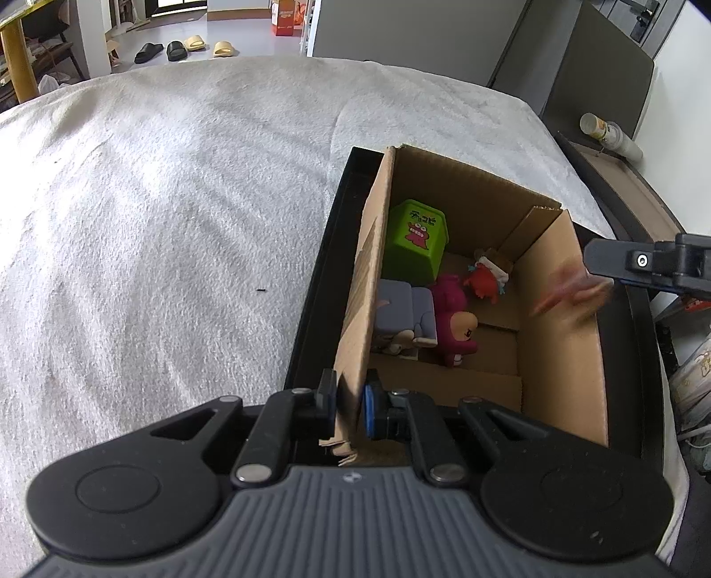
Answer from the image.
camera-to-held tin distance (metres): Held tin not visible
